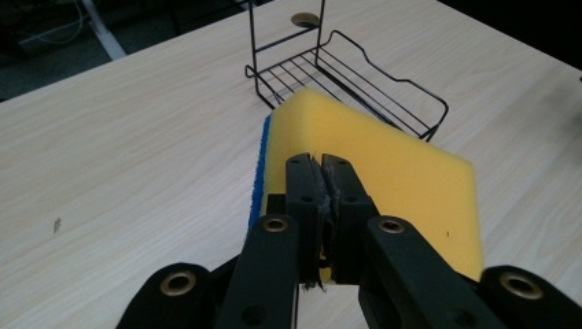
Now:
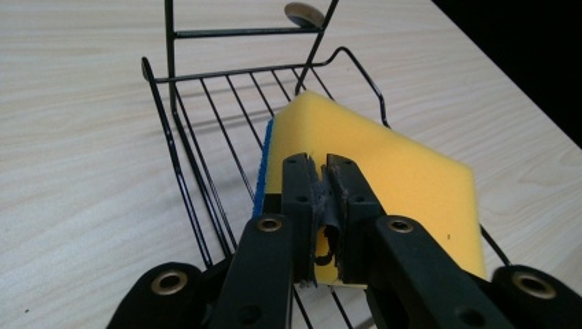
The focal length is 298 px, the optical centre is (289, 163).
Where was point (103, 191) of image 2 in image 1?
[244, 133]
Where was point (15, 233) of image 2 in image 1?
[219, 155]
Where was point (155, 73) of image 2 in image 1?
[240, 78]
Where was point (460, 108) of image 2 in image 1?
[424, 42]
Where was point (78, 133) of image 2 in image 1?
[221, 114]
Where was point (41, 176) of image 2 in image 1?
[216, 134]
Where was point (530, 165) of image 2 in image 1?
[481, 61]
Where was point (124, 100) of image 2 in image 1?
[232, 94]
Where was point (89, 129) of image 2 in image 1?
[224, 111]
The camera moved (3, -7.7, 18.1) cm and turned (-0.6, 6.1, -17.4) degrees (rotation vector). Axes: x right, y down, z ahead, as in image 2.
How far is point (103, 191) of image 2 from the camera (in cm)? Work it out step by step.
Same point in image 1: (244, 133)
Lens distortion: small
With the camera's turn undone = (244, 133) rotated by (0.6, -6.1, 17.4) degrees = (223, 112)
Parallax in x = 223 - 103 = 120 px
Pixels from centre = 223 - 289 = -66 px
Depth = (focal length · move right - pixels from centre · move ahead) / parallax = (298 · 3 - (-66) · 18.1) / 120 = (894 - (-1194.6)) / 120 = 2088.6 / 120 = 17.4 cm
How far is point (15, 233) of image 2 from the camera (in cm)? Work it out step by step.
Same point in image 1: (219, 155)
Lens distortion: small
With the camera's turn undone = (219, 155) rotated by (0.6, -6.1, 17.4) degrees = (191, 126)
Parallax in x = 191 - 15 = 176 px
Pixels from centre = 191 - 289 = -98 px
Depth = (focal length · move right - pixels from centre · move ahead) / parallax = (298 · 3 - (-98) · 18.1) / 176 = (894 - (-1773.8)) / 176 = 2667.8 / 176 = 15.2 cm
